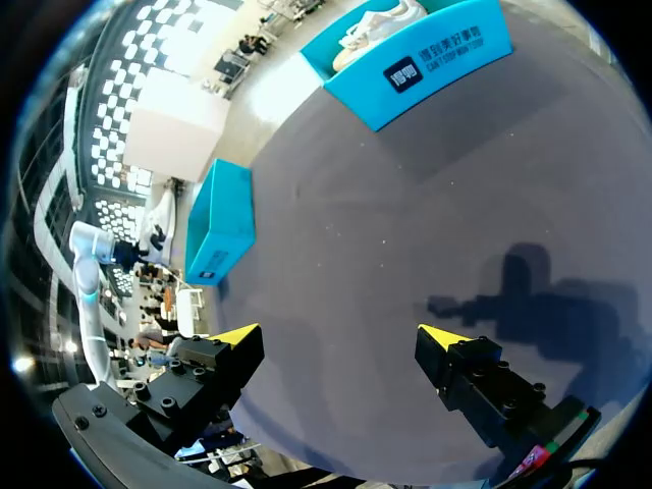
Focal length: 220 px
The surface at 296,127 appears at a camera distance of 53 centimeters.
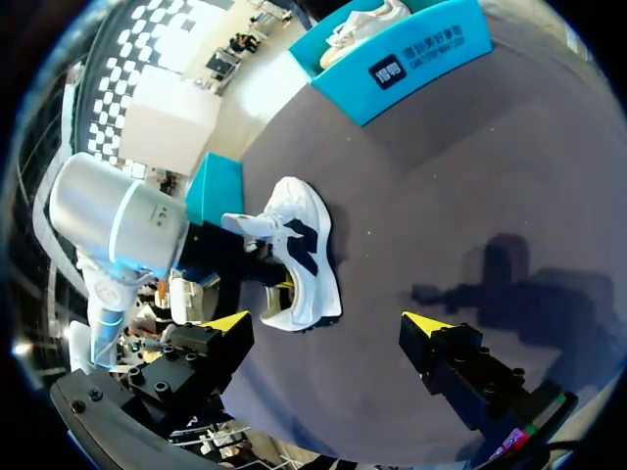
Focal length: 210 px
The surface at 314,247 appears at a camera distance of 34 centimeters.
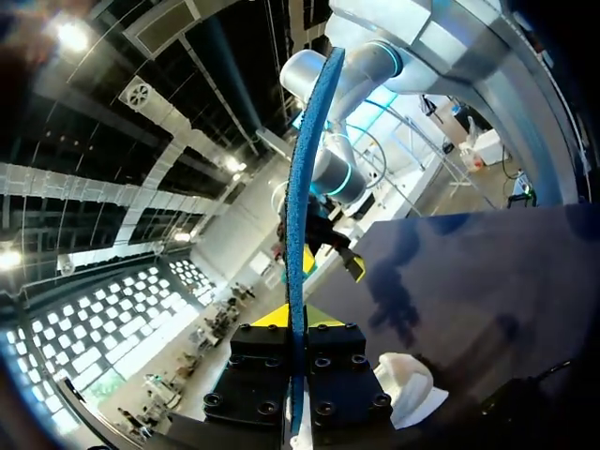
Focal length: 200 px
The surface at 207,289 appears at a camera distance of 763 centimeters.
